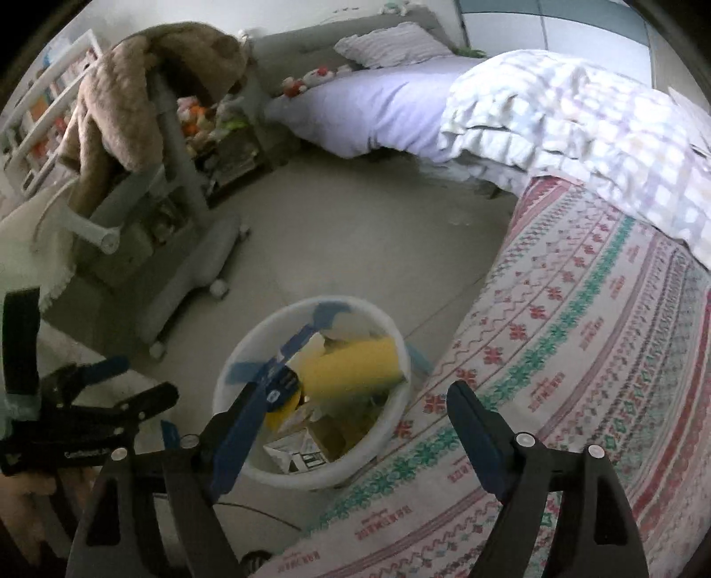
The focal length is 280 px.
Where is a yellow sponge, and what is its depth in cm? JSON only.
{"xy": [361, 366], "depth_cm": 18.8}
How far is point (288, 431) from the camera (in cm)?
17.7
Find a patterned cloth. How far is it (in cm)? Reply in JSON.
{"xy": [583, 338], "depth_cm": 16.1}
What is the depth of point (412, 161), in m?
0.975
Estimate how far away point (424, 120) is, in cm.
48.0
